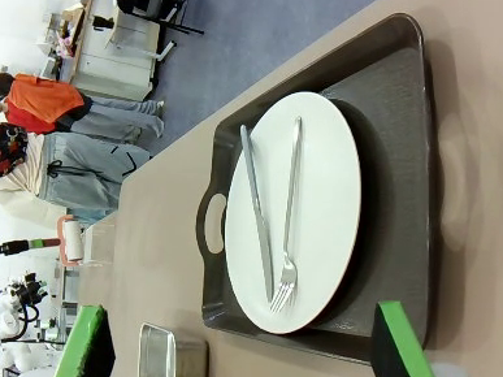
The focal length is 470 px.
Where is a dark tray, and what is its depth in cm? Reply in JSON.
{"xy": [374, 78], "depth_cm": 43.7}
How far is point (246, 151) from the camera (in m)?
0.58
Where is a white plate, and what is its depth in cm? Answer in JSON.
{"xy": [329, 193], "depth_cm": 44.8}
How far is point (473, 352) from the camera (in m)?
0.30
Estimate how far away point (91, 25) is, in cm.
397.3
